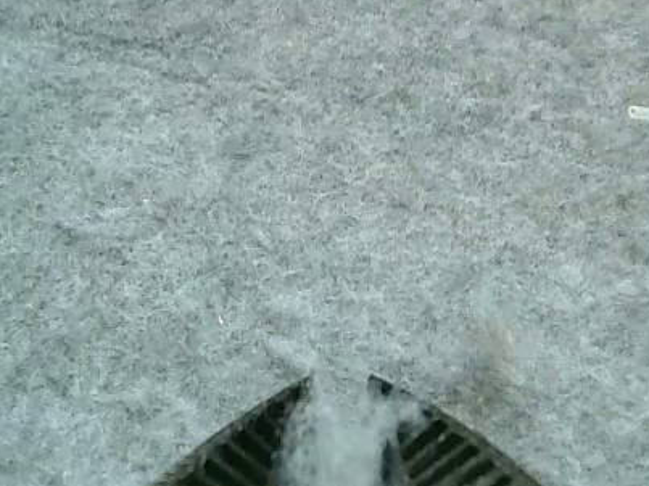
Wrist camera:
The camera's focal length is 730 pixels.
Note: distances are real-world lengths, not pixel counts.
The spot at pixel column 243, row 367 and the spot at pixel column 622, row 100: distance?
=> roughly 124 mm
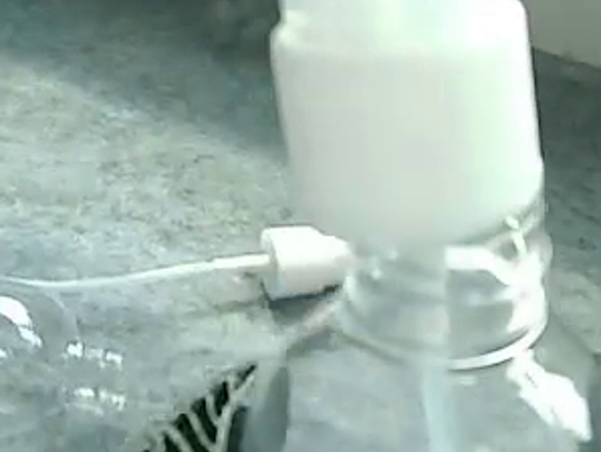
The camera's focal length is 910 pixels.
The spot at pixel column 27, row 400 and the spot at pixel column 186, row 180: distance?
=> roughly 115 mm
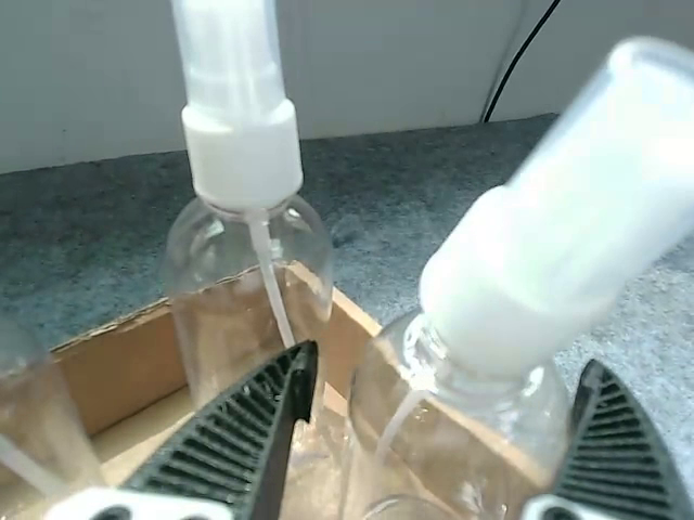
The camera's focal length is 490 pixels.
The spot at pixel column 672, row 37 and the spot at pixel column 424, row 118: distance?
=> roughly 282 mm
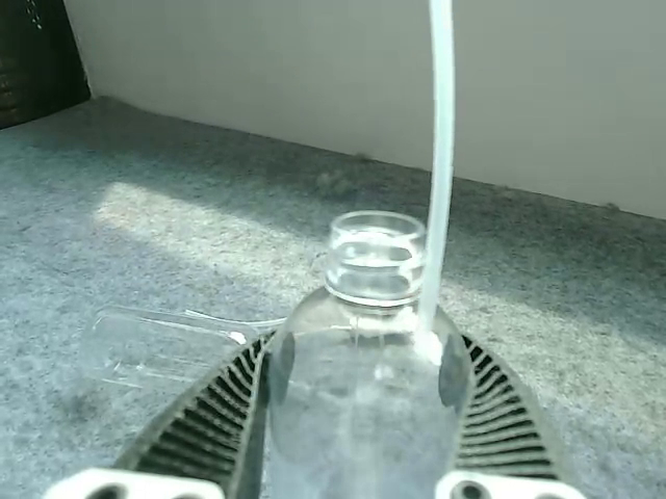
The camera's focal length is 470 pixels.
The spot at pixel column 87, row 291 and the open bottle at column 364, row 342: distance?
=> roughly 298 mm
